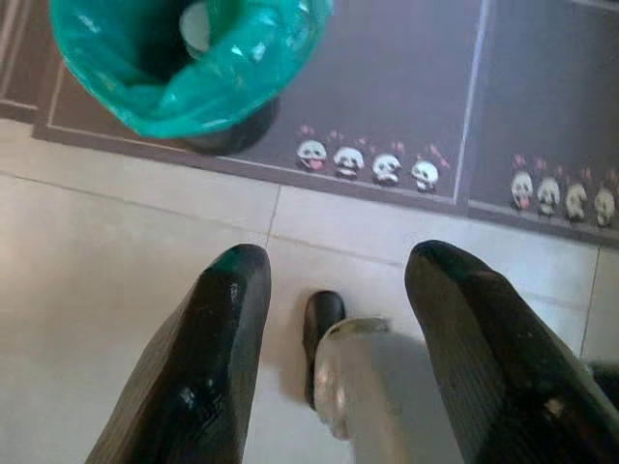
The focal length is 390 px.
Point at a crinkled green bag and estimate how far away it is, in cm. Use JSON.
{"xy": [121, 45], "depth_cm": 47.1}
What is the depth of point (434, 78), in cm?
66.5
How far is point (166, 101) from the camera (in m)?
0.38
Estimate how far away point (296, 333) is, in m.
0.64
